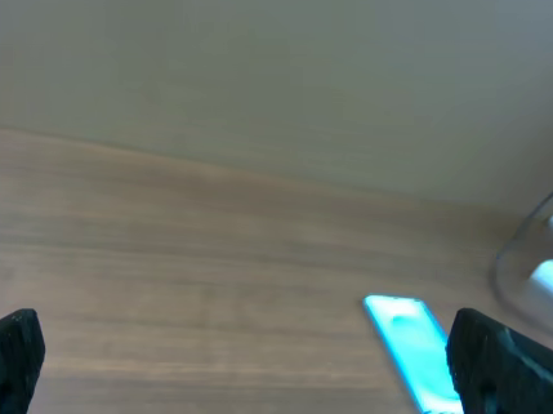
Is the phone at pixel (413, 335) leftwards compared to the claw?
no
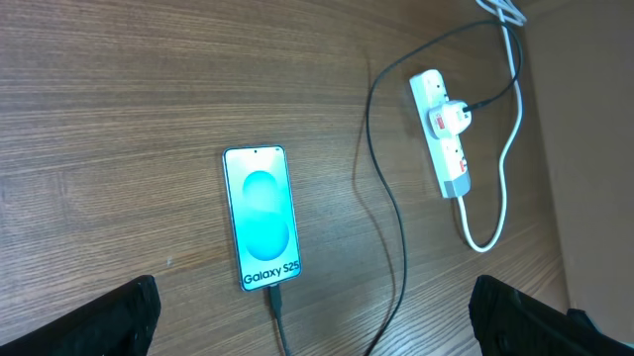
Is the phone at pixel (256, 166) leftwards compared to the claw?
yes
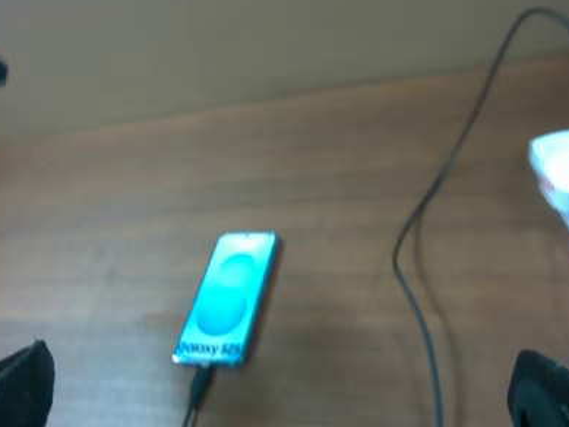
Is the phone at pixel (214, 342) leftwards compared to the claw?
yes
